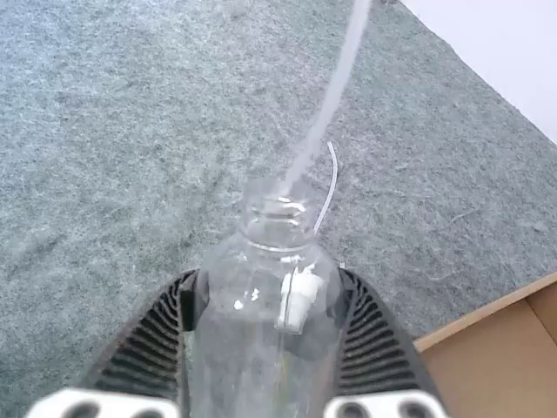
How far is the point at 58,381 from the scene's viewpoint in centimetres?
20.2

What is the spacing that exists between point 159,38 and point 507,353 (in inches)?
14.63

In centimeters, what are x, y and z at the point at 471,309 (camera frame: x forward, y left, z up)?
(27.8, -13.0, -7.0)

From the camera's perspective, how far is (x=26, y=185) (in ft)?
0.822

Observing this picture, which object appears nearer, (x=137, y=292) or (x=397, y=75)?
(x=137, y=292)

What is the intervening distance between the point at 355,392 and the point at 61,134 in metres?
0.274

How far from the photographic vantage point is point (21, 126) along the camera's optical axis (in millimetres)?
272

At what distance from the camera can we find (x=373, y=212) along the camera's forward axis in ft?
0.992

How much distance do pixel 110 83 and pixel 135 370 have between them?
0.285m

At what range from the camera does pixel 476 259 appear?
30.3 cm

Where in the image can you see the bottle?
(261, 295)

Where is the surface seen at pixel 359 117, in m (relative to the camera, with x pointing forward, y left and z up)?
(0.358, -0.066, 0.084)

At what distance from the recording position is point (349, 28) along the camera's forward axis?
43.1cm

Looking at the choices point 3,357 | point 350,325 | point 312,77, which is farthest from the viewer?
point 312,77

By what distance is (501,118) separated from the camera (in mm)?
412

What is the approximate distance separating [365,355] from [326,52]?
0.362 m

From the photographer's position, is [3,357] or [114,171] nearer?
[3,357]

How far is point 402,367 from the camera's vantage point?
86 mm
